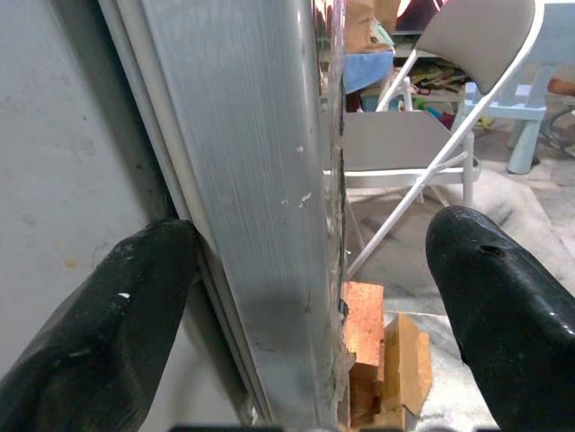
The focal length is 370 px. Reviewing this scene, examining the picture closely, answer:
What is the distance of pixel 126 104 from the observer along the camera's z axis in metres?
0.08

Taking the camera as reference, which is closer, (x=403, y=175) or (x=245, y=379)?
(x=245, y=379)

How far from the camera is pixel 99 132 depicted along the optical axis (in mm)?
84

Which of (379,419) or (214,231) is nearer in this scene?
(214,231)

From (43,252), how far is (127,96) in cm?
4.7

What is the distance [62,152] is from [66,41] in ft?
0.08

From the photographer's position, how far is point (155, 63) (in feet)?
0.23

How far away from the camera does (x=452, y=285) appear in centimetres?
8.7

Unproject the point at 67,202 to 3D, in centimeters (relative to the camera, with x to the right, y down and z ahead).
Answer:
(-5.6, -0.4, 9.0)

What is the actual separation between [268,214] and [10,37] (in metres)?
0.06

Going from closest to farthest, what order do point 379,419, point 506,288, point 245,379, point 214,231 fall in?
point 506,288 < point 214,231 < point 245,379 < point 379,419

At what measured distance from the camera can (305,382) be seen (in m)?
0.14

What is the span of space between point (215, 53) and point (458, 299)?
0.07 meters

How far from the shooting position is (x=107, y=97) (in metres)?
0.08

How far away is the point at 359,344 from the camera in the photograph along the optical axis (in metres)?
0.74

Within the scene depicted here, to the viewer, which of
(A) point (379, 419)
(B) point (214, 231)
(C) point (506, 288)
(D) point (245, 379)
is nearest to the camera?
(C) point (506, 288)

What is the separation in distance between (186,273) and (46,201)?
0.04 m

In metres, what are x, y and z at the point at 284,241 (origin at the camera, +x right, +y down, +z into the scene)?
(-0.002, 0.006, 0.095)

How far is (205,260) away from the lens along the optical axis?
0.10 meters

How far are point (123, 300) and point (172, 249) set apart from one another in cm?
2.1

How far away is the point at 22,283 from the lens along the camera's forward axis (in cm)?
9.3

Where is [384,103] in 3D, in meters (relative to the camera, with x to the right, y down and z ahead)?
(0.255, -0.310, 0.985)
